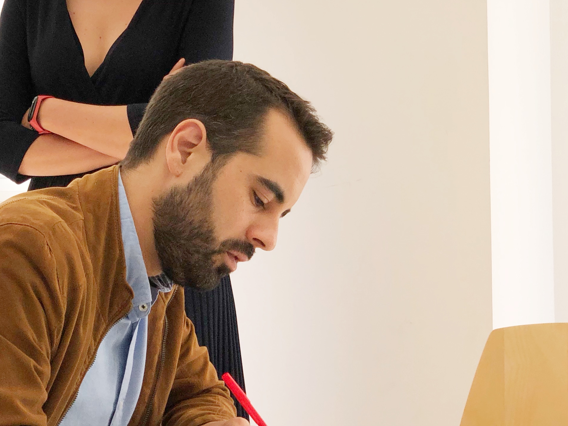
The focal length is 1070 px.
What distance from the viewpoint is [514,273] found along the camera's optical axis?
2.60m

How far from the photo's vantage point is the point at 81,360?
1141mm

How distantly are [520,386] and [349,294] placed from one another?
0.69 metres

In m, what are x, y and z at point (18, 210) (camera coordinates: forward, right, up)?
(1.10, -0.28, 0.00)

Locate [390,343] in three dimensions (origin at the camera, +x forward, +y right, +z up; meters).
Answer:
(2.50, 0.24, -0.30)

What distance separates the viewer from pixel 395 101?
2472 mm

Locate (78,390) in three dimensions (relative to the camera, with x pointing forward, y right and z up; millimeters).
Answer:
(1167, -225, -194)

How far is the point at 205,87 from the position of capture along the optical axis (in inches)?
48.1

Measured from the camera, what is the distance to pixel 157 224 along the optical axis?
1.21 m

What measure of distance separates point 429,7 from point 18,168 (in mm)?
1030

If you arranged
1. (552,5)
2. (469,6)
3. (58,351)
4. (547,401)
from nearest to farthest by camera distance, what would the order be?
(58,351) → (547,401) → (469,6) → (552,5)

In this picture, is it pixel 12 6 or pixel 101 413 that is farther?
pixel 12 6

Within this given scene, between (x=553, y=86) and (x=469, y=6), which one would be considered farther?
(x=553, y=86)

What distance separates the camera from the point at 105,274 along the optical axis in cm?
116

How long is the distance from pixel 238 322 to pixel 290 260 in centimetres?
20

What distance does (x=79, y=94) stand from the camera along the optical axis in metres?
1.93

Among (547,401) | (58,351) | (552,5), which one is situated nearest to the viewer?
(58,351)

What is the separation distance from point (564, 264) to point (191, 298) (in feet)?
4.97

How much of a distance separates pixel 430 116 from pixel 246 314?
0.67 metres

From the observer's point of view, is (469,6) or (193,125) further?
(469,6)

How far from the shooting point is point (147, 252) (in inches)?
48.5

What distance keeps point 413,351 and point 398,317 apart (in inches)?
3.3

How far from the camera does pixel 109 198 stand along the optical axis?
47.2 inches
